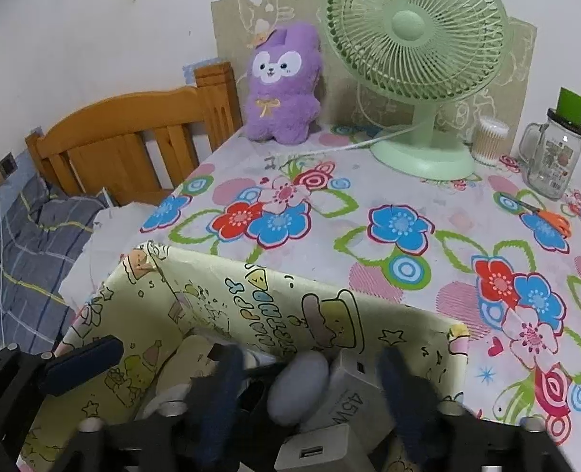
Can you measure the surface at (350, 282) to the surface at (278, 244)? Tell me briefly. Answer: Just about 3.4 in.
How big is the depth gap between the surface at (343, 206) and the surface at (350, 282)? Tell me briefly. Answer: About 3.4 in.
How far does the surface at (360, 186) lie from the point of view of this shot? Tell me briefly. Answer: About 14.5 in.
